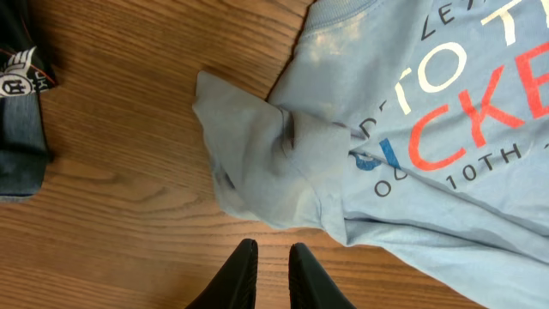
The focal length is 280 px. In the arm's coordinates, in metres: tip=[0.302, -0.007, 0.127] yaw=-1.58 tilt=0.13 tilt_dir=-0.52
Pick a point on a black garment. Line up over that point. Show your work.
Black garment: pixel (21, 60)
Where the gripper would land: (263, 145)
Offset right in the picture: about -0.145 m
Offset up in the picture: about 0.062 m
Picture right, in the arm's axes = (cos(yaw), sin(yaw)) = (cos(-1.58), sin(-1.58)) = (-0.009, -1.000)
Picture up, in the arm's axes = (-sin(yaw), cos(yaw)) = (1.000, -0.009)
Move = offset right * picture right + offset up * picture up = -0.145 * (-0.009, -1.000) + 0.062 * (1.000, -0.009) = (0.063, 0.144) m
Goal = tip + move = (0.302, -0.007) + (0.063, 0.144) = (0.365, 0.137) m
Distance to move = sqrt(0.063^2 + 0.144^2) = 0.157 m
Lined up before moving (within 0.02 m)? 0.157 >= 0.02, so no
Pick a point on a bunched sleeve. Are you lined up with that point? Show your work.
Bunched sleeve: pixel (253, 159)
Where the gripper would land: (263, 145)
Offset right in the picture: about -0.008 m
Offset up in the picture: about -0.010 m
Picture right, in the arm's axes = (cos(yaw), sin(yaw)) = (cos(-1.58), sin(-1.58)) = (-0.009, -1.000)
Picture up, in the arm's axes = (-sin(yaw), cos(yaw)) = (1.000, -0.009)
Move = offset right * picture right + offset up * picture up = -0.008 * (-0.009, -1.000) + (-0.010) * (1.000, -0.009) = (-0.010, 0.008) m
Goal = tip + move = (0.302, -0.007) + (-0.010, 0.008) = (0.292, 0.001) m
Distance to move = sqrt((-0.010)^2 + 0.008^2) = 0.013 m
Lined up (within 0.02 m)? 0.013 < 0.02, so yes
